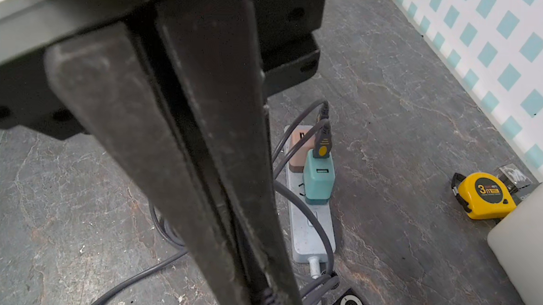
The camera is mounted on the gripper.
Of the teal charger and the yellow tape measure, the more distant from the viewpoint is the yellow tape measure.
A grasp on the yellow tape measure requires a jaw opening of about 6.7 centimeters.
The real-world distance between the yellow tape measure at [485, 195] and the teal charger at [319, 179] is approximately 22.0 centimeters.
